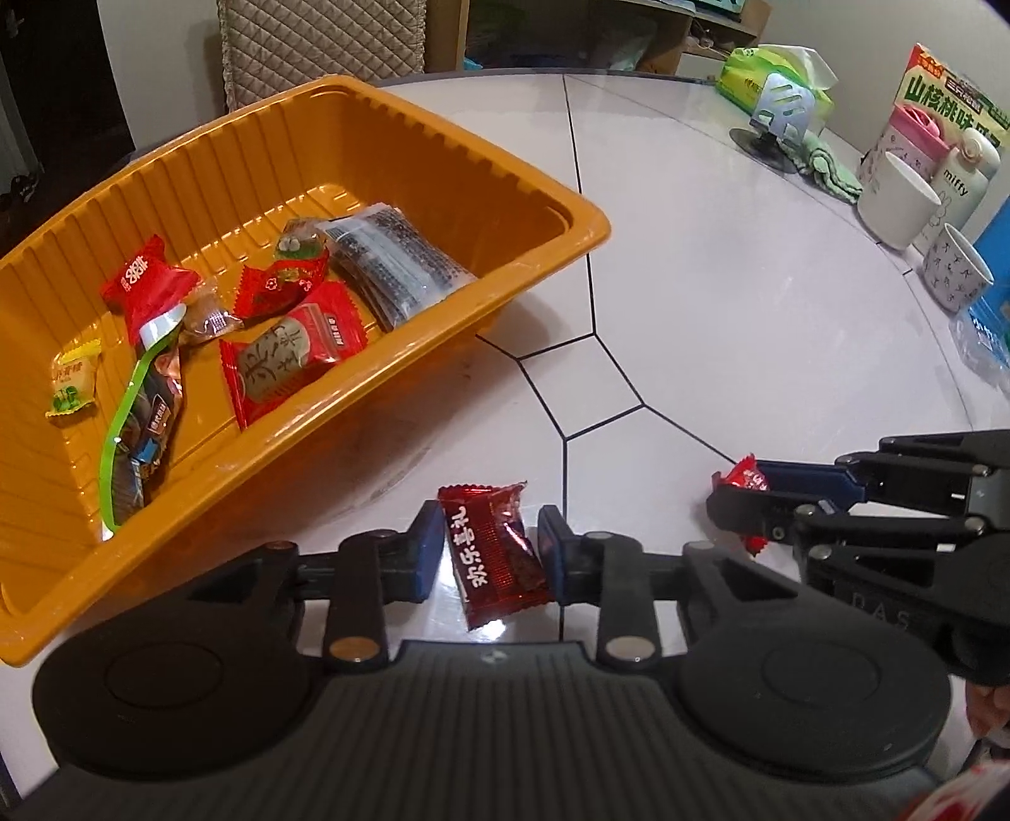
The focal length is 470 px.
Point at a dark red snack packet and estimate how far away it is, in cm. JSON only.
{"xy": [495, 556], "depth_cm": 14.3}
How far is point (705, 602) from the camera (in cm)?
7.2
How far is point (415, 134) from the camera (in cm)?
21.2
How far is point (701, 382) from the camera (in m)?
0.225
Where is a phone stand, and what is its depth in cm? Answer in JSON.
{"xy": [779, 113], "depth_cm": 35.1}
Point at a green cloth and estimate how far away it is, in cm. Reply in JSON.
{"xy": [833, 170], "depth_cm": 37.0}
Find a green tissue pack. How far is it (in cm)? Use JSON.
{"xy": [779, 65], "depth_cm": 40.7}
